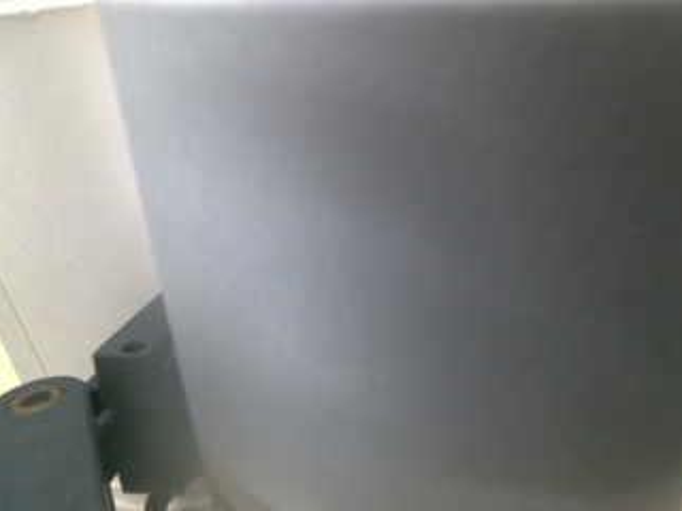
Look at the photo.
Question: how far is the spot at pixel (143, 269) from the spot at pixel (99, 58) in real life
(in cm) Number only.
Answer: 4.7

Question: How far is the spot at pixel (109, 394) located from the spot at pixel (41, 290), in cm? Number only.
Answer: 5.7

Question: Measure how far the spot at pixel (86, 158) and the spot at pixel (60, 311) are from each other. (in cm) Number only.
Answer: 3.9

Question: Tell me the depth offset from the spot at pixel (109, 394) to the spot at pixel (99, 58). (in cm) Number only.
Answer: 2.7

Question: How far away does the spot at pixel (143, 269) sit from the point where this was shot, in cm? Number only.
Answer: 11.7

